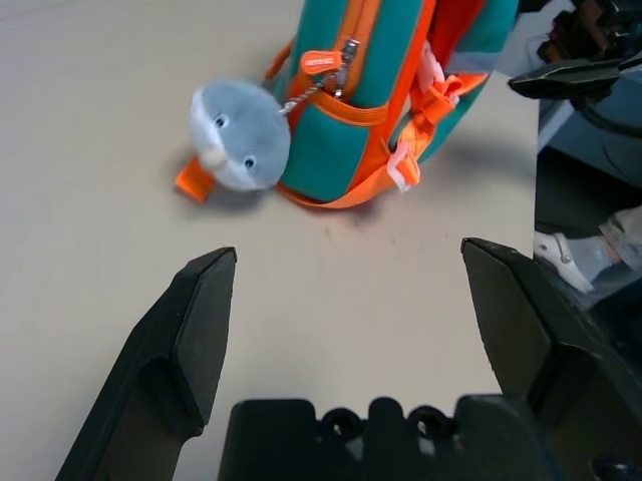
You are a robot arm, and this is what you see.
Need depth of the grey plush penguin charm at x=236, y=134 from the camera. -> 11 inches.
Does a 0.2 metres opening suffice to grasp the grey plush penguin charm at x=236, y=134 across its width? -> Yes.
